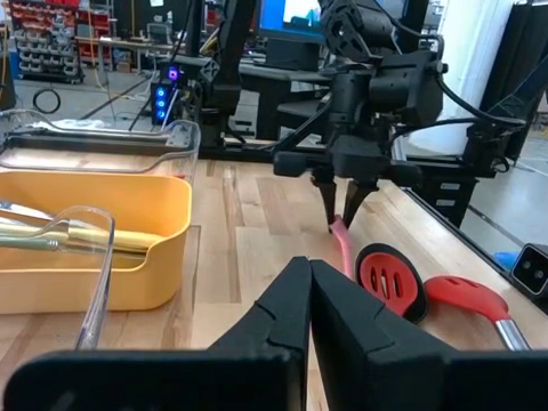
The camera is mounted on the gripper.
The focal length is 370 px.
Of the surface at (126,346) and the surface at (338,346), which one is farther from the camera?
=> surface at (126,346)
Which is the more distant of the surface at (420,211) and the surface at (113,345)?
=> surface at (420,211)
camera to the surface at (78,316) distance pls
In cm, please. Leave out the unit.
=> 31.7
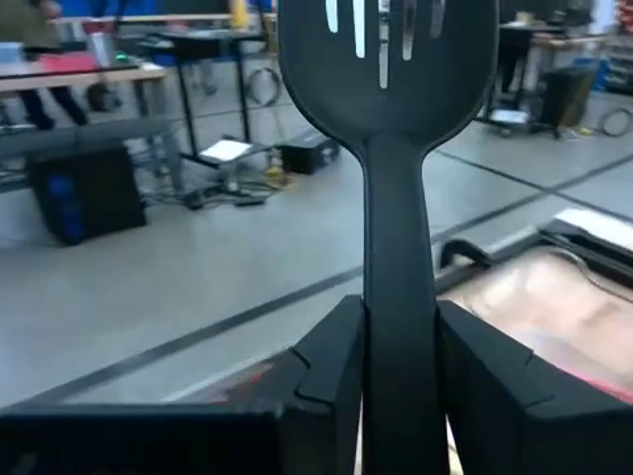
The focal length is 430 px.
Of the surface at (373,190) and the surface at (434,329), which one is farther from the camera?
=> surface at (373,190)
Which is the more distant of the surface at (454,81) and the surface at (307,139)?
=> surface at (307,139)
camera to the surface at (437,205) distance pls
In cm, please. Leave out the unit.
=> 276.2
